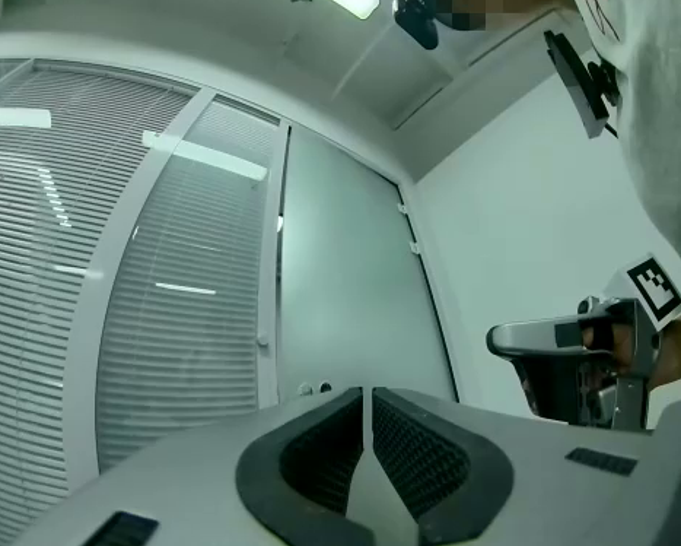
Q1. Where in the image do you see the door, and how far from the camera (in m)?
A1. [344, 291], 0.813 metres

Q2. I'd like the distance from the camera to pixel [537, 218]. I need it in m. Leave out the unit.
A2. 0.919

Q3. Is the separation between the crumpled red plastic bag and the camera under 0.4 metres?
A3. not visible

